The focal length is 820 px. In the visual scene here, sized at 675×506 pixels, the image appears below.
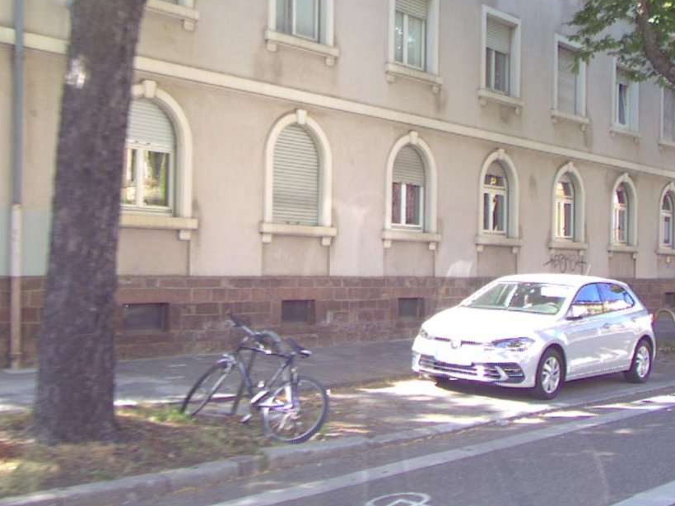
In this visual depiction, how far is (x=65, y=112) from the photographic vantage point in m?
5.84

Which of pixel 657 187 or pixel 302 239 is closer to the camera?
pixel 302 239

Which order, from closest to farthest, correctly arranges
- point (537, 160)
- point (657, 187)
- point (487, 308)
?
point (487, 308) < point (537, 160) < point (657, 187)

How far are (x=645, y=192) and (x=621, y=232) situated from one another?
1.50 m

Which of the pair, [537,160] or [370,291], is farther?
[537,160]

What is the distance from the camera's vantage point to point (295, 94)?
13530mm

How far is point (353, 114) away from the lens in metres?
14.7

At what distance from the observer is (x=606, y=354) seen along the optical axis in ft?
36.0

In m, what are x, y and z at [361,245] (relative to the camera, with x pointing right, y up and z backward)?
(0.41, 0.12, -14.89)

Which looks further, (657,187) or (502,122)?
(657,187)

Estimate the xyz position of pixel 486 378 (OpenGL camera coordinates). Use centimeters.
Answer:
(171, -140, -976)

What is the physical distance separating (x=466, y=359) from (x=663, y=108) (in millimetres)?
17154

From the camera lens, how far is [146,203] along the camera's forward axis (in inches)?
459

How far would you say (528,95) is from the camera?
18979 mm

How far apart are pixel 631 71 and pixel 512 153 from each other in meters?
3.12

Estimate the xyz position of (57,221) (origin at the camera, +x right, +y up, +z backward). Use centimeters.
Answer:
(-208, 23, -589)

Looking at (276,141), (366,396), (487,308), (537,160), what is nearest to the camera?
(366,396)

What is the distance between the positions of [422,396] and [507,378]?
98cm

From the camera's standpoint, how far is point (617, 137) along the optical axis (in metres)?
22.2

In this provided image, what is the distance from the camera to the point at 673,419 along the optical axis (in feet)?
29.3

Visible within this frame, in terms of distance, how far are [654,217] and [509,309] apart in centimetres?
1494

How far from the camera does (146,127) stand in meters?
11.6

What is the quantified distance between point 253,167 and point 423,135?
447 cm
